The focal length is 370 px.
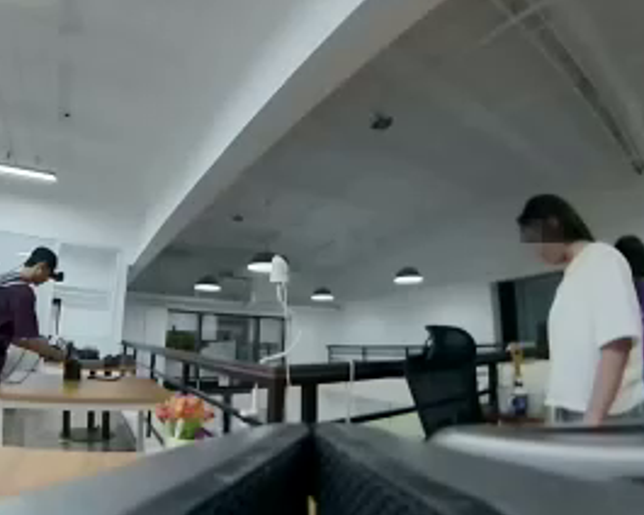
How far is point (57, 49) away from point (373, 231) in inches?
222.86

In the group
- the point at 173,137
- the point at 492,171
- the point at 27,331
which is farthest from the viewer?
the point at 492,171

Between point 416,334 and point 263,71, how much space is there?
5.561m

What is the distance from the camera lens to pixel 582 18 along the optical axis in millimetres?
2241

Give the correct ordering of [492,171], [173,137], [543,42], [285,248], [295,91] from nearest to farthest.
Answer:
[295,91] → [543,42] → [173,137] → [492,171] → [285,248]

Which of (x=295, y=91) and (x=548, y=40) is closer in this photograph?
(x=295, y=91)

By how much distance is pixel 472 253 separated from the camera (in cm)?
627.8

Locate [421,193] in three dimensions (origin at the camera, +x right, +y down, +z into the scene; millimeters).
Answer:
(1591, -1019, 5701)

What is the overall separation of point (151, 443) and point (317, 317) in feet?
14.260

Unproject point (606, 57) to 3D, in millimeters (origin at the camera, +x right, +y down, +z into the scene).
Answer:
(2590, -1771, 2606)

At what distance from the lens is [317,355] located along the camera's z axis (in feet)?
22.137

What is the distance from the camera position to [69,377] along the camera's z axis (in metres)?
2.110

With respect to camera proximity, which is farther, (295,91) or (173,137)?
(173,137)

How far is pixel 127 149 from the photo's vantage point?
449.0 cm

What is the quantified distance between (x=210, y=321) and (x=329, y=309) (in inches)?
87.84

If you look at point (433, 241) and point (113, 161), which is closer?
point (113, 161)

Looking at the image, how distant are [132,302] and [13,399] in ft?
16.004

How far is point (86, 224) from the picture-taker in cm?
475.5

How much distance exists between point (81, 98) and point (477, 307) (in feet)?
21.579

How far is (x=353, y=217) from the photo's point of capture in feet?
21.477

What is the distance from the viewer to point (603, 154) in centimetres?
448.1

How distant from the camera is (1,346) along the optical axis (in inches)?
64.48

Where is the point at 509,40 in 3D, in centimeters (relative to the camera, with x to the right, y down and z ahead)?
(165.3, -187.4, 273.1)
